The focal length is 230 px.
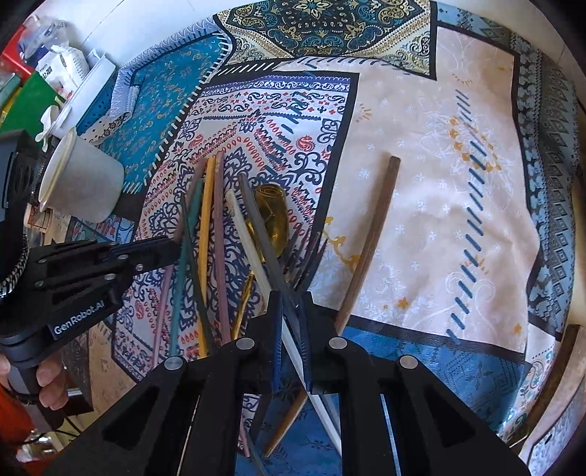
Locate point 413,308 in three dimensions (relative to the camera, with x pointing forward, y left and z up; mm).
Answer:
(115, -71, -40)

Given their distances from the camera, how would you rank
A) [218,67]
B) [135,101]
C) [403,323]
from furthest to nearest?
[135,101], [218,67], [403,323]

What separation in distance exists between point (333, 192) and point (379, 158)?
40mm

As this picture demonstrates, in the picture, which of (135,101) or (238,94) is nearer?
(238,94)

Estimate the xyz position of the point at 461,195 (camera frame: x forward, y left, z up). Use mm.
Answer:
(119, -111, 29)

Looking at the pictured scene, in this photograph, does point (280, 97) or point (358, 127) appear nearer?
point (358, 127)

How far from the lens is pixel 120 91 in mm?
236

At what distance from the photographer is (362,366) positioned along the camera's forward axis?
0.06 metres

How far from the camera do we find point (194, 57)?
23.7 centimetres

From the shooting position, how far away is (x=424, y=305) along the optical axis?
0.373ft

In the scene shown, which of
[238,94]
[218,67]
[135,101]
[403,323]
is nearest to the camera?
[403,323]

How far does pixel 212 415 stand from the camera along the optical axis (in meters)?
0.04

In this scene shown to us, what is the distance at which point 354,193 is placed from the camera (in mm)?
137

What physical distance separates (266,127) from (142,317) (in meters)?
0.19

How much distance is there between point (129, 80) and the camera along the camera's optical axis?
25.3cm

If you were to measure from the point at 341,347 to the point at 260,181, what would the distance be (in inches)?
4.79

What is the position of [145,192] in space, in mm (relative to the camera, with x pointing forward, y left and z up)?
(189, 145, 45)

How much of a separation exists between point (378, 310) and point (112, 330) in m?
0.25

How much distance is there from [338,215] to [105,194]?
0.24m

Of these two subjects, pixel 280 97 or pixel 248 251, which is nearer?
pixel 248 251

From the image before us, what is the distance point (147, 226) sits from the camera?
0.18 metres

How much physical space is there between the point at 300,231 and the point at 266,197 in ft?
0.10

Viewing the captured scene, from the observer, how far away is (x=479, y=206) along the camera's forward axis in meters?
0.11
